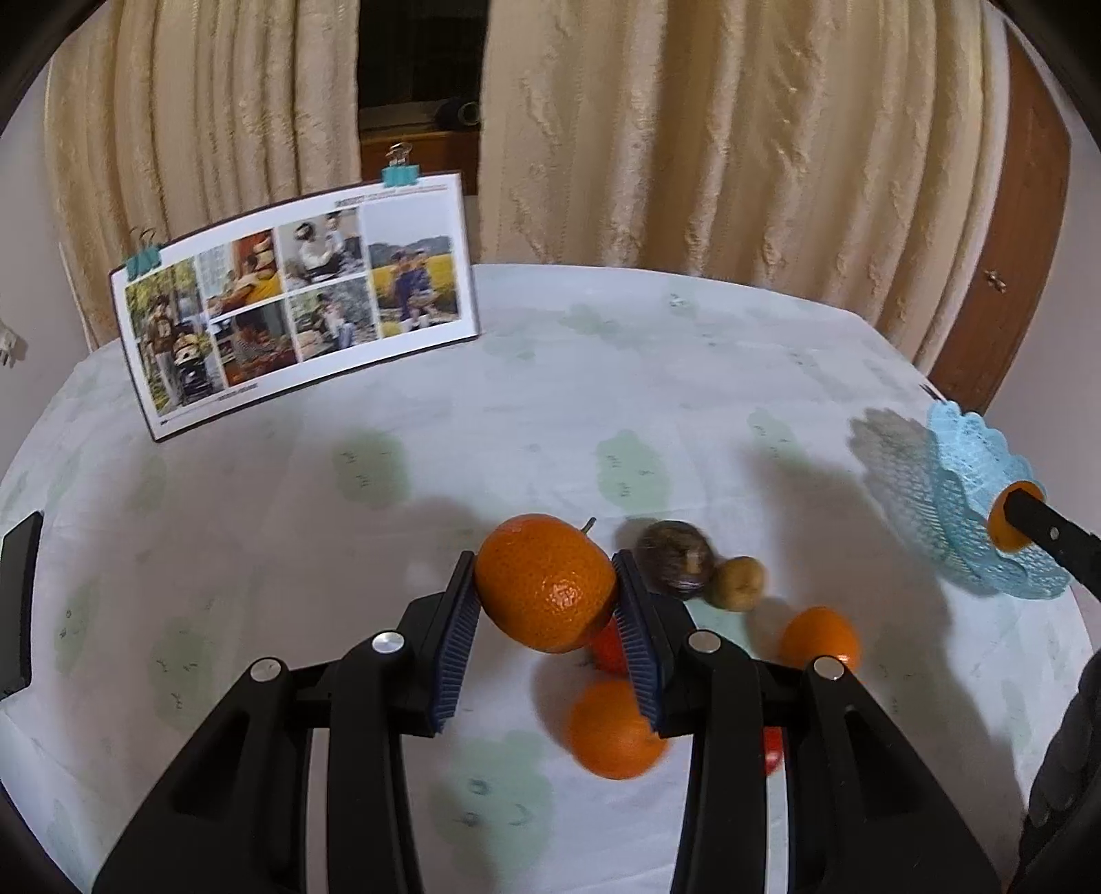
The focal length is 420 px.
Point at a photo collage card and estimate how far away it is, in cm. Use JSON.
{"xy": [265, 302], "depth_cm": 24.4}
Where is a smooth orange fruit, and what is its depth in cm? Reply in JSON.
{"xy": [544, 582], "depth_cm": 9.6}
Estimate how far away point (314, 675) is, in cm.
6.7
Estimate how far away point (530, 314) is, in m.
0.377
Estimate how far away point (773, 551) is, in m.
0.209
